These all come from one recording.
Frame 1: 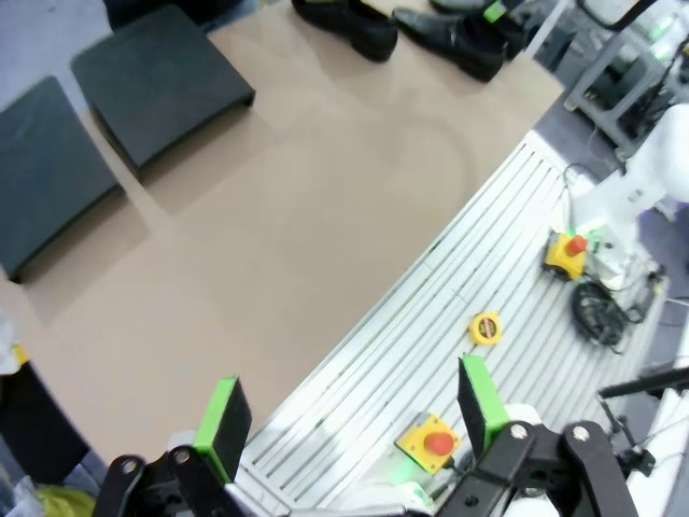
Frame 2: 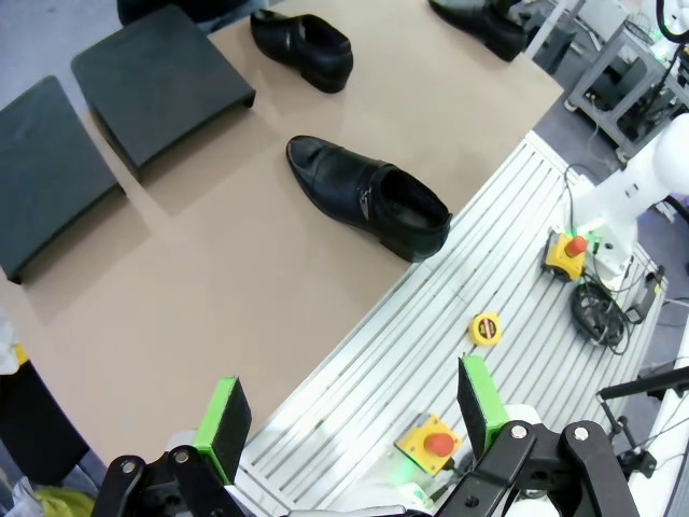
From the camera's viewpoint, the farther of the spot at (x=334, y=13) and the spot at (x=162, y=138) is the spot at (x=334, y=13).
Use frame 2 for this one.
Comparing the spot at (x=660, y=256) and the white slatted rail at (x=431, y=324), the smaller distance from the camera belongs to the white slatted rail at (x=431, y=324).
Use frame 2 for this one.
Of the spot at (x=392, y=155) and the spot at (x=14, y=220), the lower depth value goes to the spot at (x=14, y=220).
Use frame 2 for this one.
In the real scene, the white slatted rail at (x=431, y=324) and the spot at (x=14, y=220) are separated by 0.699m, point to point.
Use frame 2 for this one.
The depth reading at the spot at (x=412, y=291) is 0.708m.
